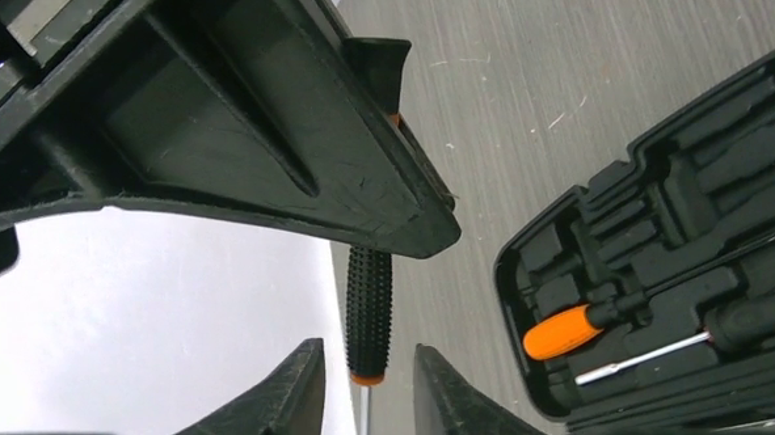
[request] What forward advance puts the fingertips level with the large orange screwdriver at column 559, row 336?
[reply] That'd be 12.7 cm.
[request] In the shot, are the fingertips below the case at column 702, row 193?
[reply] Yes.
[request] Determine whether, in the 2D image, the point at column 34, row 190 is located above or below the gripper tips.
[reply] The point at column 34, row 190 appears above the gripper tips in the 2D image.
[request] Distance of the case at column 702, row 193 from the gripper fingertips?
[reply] That's about 24.7 cm.
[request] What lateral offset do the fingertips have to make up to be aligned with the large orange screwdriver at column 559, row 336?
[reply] About 13.3 cm right.
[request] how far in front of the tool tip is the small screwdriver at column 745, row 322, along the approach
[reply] Something like 7.2 cm.
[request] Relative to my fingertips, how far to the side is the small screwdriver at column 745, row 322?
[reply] From here, 19.1 cm right.
